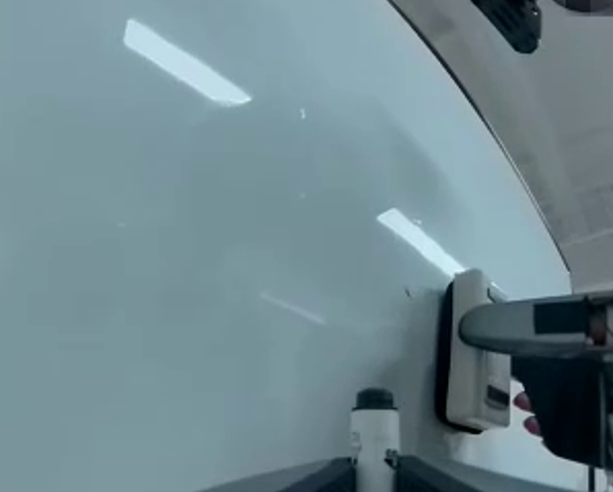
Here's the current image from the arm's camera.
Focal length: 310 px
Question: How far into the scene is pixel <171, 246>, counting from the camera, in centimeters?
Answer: Seen from the camera, pixel <171, 246> lies at a depth of 11.9 cm.

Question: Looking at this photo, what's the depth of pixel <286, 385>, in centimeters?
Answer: The z-distance from the camera to pixel <286, 385> is 12.6 cm.

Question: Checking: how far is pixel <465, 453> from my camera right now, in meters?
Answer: Relative to the camera, pixel <465, 453> sits at a depth of 0.183 m.

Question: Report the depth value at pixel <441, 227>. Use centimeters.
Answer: The depth of pixel <441, 227> is 26.0 cm.

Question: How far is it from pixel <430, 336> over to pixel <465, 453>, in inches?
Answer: The distance of pixel <430, 336> from pixel <465, 453> is about 4.0 in.

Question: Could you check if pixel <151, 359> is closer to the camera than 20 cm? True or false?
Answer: True

